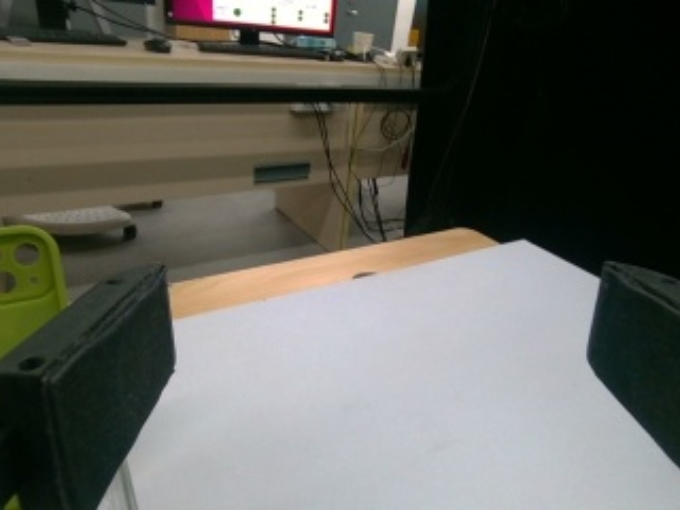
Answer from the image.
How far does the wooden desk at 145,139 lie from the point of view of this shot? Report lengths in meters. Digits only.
1.335
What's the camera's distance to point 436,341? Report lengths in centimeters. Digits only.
42.7
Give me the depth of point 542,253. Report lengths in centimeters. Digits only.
61.7
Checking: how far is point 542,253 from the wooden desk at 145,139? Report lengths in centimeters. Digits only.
115.5
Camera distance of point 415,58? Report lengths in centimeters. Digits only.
175.4
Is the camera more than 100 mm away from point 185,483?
yes
